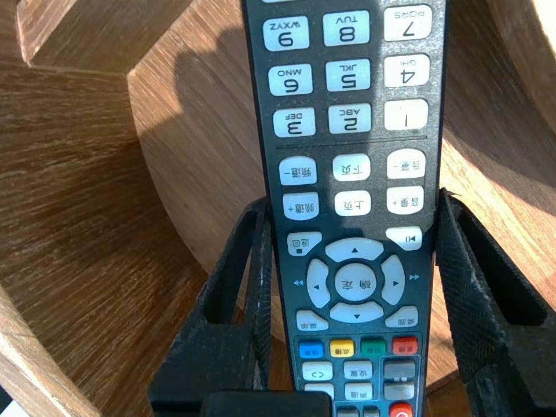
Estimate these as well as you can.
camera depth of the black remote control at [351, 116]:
8.6cm
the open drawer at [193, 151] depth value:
19.2cm
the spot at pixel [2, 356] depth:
11.3cm
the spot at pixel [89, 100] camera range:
16.3cm
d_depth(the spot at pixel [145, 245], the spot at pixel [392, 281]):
7.9cm
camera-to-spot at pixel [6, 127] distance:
12.5cm
